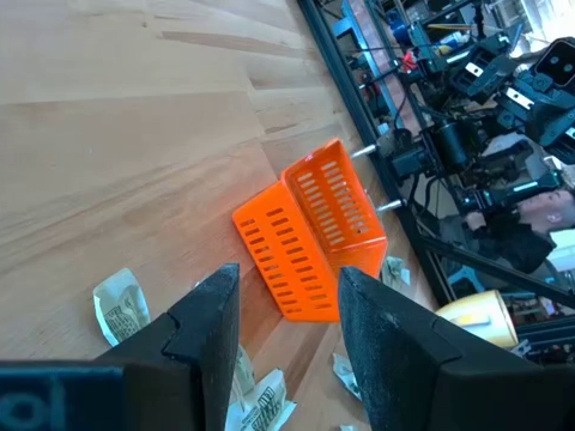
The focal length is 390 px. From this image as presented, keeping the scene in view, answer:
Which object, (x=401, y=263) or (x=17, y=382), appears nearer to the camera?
(x=17, y=382)

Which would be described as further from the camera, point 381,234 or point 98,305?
point 381,234

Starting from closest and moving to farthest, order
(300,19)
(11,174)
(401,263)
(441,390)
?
(441,390)
(11,174)
(401,263)
(300,19)

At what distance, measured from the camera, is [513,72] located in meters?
0.516

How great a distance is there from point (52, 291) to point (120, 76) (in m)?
0.141

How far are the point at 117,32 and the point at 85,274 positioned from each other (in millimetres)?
165

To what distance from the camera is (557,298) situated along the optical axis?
2.135 ft

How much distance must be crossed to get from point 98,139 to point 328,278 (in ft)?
0.513

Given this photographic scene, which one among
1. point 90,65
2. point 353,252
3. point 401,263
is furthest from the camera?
point 401,263

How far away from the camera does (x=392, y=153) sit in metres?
0.705

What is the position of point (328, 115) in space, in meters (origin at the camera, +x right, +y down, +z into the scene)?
(0.060, -0.148, 0.580)

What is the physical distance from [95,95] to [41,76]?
29 millimetres

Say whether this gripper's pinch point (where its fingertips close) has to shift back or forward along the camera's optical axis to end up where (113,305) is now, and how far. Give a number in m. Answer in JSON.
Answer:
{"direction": "forward", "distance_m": 0.056}

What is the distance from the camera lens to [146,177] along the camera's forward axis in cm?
22.1

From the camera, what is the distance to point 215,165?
11.20 inches

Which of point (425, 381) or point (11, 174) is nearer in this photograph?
point (425, 381)

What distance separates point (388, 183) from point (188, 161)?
508 mm

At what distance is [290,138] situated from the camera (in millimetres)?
426

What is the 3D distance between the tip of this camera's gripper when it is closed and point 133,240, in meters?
0.120

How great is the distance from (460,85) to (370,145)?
18.4cm

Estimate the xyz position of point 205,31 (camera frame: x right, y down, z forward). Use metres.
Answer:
(-0.075, -0.166, 0.346)

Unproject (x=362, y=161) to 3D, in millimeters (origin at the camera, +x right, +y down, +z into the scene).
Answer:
(125, -92, 668)

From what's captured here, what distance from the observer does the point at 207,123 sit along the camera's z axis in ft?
0.972

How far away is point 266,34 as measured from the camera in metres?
0.480

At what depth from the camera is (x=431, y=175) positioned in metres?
0.681

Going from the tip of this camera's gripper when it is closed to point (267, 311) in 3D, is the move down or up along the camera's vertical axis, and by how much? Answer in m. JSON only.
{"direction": "down", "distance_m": 0.048}

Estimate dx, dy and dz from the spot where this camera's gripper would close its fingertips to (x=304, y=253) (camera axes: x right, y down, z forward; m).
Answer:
(0.009, 0.004, 0.138)
